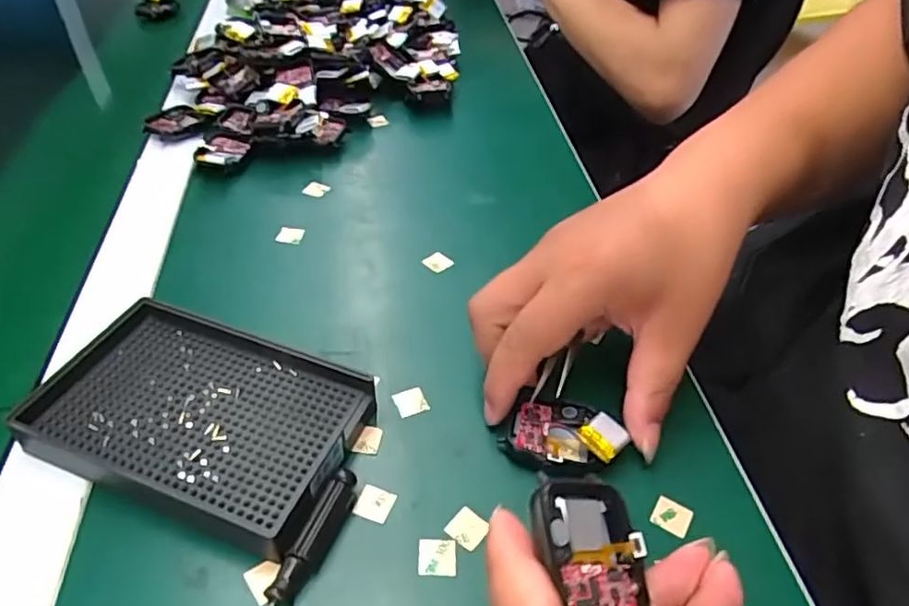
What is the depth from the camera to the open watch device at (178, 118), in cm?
47.7
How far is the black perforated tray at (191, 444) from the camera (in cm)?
28.2
